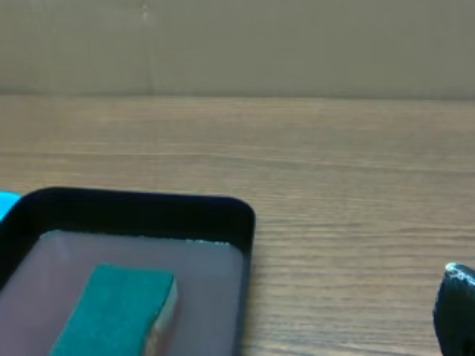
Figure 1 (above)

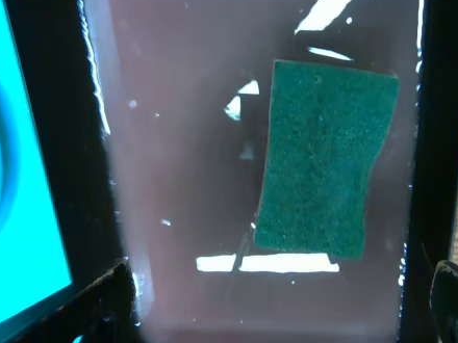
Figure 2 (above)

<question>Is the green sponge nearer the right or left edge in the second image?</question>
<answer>Right</answer>
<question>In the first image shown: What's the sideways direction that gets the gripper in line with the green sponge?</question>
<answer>Left</answer>
